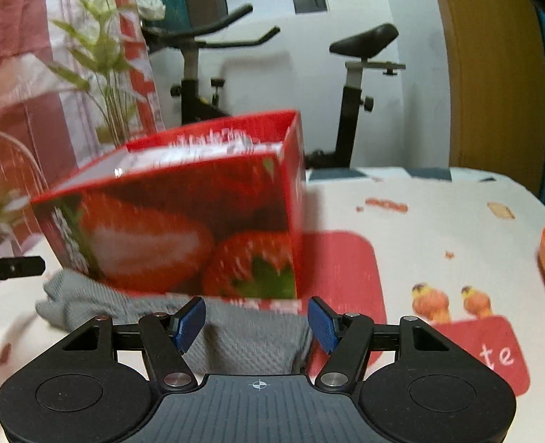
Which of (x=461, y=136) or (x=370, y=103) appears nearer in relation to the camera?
(x=461, y=136)

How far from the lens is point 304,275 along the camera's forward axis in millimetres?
242

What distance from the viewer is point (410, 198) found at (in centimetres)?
34.0

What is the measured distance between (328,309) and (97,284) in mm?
223

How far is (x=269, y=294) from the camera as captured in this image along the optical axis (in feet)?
0.708

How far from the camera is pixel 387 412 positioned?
0.044 metres

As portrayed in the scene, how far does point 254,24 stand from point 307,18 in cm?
22.9

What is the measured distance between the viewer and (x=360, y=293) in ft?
0.690

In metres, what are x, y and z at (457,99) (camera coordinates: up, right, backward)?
(0.281, 0.419, -0.443)

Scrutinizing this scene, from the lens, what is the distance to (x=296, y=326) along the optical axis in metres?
0.166

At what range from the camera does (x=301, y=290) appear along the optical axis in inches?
8.85

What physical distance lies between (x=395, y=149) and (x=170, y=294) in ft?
3.689

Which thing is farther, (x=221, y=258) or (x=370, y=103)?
(x=370, y=103)

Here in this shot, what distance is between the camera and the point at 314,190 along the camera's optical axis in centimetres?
41.0

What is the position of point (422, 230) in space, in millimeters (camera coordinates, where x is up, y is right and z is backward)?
(-8, 173, -272)

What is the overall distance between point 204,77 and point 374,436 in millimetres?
1308

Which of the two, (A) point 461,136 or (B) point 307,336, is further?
(A) point 461,136

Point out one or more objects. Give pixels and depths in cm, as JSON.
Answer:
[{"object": "box", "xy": [184, 232], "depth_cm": 19.5}, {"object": "cloth", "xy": [233, 339], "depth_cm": 15.4}]
